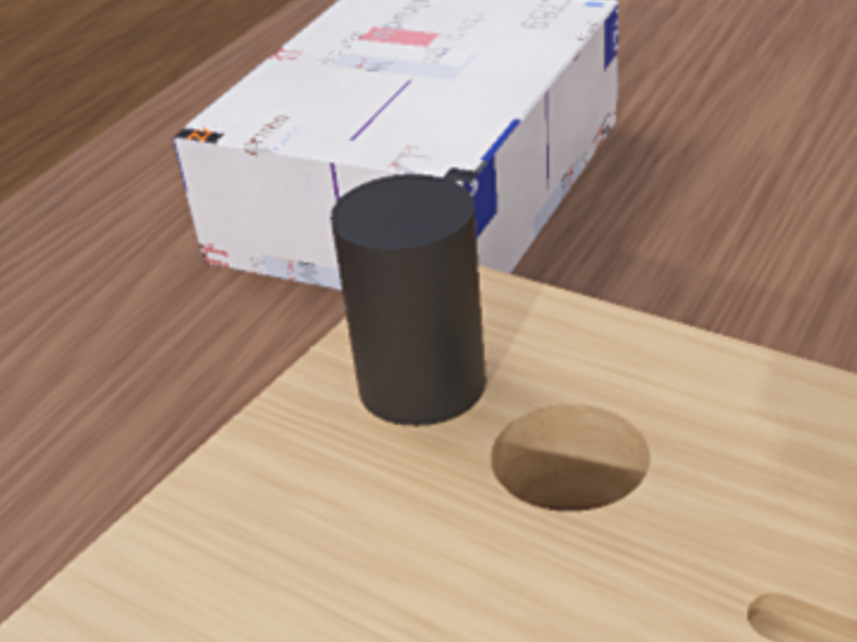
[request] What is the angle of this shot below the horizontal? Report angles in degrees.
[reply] 36
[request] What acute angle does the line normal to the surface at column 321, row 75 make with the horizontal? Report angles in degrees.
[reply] 90
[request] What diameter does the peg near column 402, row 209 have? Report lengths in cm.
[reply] 2.9
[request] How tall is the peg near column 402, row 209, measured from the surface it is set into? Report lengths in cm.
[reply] 4.5
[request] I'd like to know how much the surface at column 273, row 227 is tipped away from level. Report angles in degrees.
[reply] 90
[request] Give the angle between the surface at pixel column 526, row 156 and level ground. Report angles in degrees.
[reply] 90
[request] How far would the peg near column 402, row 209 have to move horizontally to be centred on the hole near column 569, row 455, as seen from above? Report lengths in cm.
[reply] 4.0
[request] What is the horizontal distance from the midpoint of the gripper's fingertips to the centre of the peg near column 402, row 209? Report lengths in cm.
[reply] 15.0
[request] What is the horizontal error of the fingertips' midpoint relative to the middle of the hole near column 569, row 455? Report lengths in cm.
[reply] 12.3
